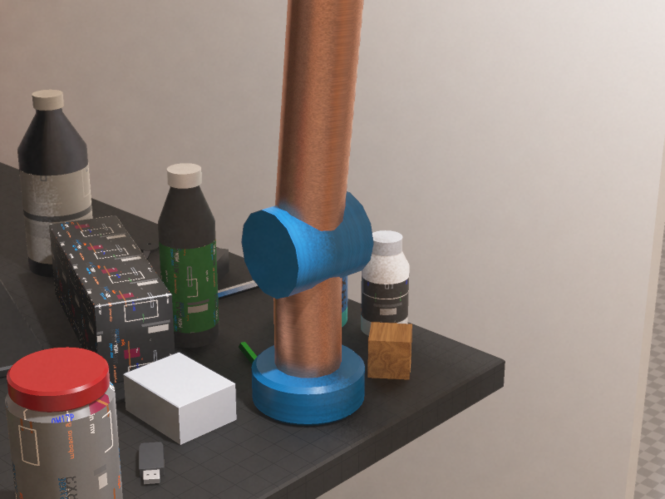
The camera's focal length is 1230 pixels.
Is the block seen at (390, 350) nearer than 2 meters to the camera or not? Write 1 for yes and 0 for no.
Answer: 1
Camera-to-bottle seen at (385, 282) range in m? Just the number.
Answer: 1.117
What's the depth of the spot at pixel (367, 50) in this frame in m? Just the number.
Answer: 1.426
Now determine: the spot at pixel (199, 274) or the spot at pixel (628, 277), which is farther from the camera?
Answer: spot at pixel (628, 277)
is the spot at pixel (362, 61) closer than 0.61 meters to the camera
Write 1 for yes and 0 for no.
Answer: 0
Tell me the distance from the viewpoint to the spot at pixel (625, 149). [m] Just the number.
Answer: 1.226
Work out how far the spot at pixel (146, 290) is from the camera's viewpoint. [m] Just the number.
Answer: 1.055
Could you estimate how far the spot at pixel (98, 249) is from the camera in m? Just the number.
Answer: 1.139
